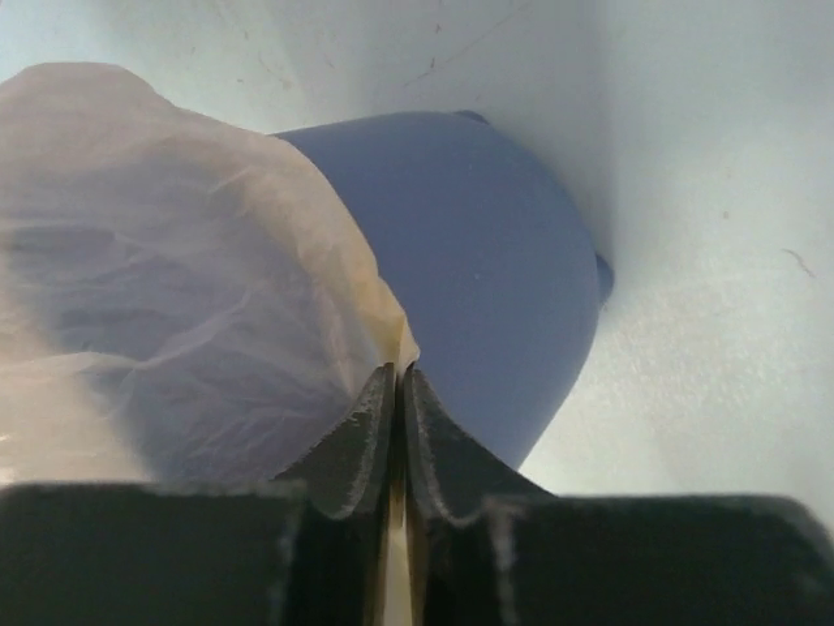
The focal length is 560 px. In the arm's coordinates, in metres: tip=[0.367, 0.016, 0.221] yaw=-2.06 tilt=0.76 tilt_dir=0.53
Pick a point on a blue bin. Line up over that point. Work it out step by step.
Blue bin: at (465, 214)
Spot straight below the gripper: (653, 189)
Error right in the image ≈ -0.043 m
Error up in the image ≈ 0.008 m (as if seen from straight overhead; perspective puts the point's pixel below the landing spot)
Image right, in the arm's axes = (cos(yaw), sin(yaw)) = (cos(-2.06), sin(-2.06)) = (-0.470, -0.883)
Image up, in the arm's axes = (-sin(yaw), cos(yaw)) = (0.883, -0.470)
Move = error right × image right + error up × image up = -0.043 × (-0.470, -0.883) + 0.008 × (0.883, -0.470) = (0.027, 0.034) m
New position = tip + move = (0.367, 0.016) + (0.027, 0.034) = (0.394, 0.050) m
Distance to move = √(0.027² + 0.034²) = 0.043 m
Lined up already (within 0.02 m)? 0.043 ≥ 0.02, so no
